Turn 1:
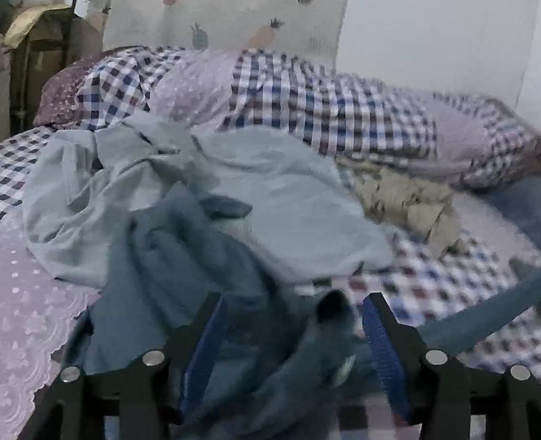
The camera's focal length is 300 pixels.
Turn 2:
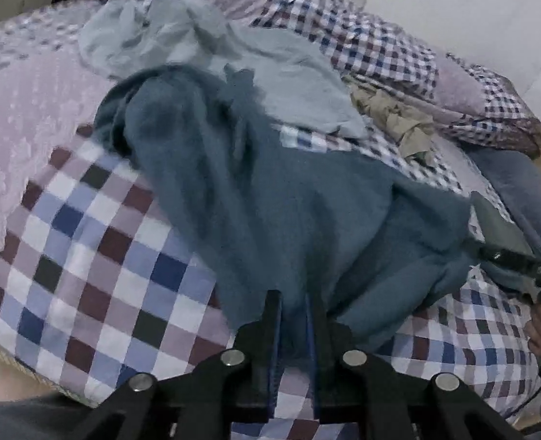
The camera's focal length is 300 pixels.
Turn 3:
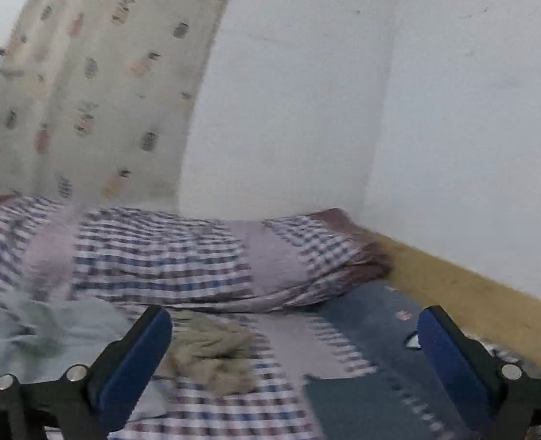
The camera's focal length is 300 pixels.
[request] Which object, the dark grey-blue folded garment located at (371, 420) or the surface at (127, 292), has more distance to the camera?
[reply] surface at (127, 292)
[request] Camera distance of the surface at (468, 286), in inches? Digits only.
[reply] 37.6
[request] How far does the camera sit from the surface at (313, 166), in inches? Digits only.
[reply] 64.8
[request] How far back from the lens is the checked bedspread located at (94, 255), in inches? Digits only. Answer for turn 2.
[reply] 8.5
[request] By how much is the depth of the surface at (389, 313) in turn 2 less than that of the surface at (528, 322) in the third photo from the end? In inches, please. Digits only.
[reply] 6.9
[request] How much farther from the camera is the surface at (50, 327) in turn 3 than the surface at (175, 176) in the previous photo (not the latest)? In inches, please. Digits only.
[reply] 15.8
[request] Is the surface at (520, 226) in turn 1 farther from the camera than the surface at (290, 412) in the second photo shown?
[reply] Yes.
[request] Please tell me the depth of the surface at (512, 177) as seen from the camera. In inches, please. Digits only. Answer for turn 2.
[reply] 35.0
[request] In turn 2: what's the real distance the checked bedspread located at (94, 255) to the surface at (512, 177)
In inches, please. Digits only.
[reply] 51.3
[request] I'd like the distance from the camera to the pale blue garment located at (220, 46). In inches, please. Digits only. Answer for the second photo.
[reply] 22.6
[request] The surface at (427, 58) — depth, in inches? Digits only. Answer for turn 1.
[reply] 44.4
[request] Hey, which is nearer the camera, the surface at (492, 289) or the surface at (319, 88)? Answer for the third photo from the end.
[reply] surface at (492, 289)
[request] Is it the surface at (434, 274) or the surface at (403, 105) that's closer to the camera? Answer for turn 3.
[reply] surface at (434, 274)
